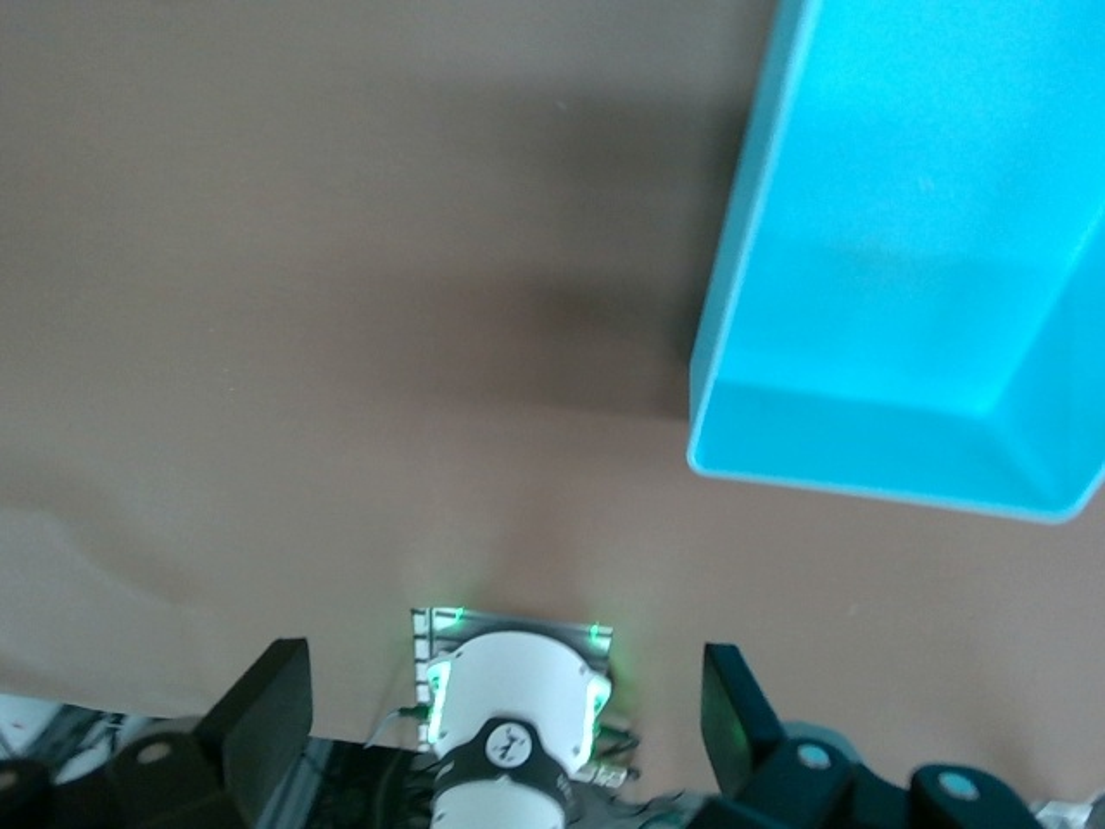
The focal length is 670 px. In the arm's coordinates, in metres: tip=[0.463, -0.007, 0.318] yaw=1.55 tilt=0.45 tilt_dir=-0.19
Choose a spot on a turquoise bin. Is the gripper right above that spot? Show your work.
Turquoise bin: at (900, 346)
Going straight down, the gripper lands at: (574, 246)
Offset right in the image: about 0.222 m
Offset up in the image: about -0.064 m
Image right, in the arm's axes = (cos(yaw), sin(yaw)) = (cos(1.55), sin(1.55)) = (0.021, 1.000)
Image up, in the arm's axes = (-sin(yaw), cos(yaw)) = (-1.000, 0.021)
Move = offset right * image right + offset up * image up = 0.222 * (0.021, 1.000) + (-0.064) * (-1.000, 0.021) = (0.069, 0.221) m
New position = tip + move = (0.463, -0.007) + (0.069, 0.221) = (0.532, 0.214) m
Distance to move = sqrt(0.069^2 + 0.221^2) = 0.232 m
Lined up (within 0.02 m)? 0.232 >= 0.02, so no
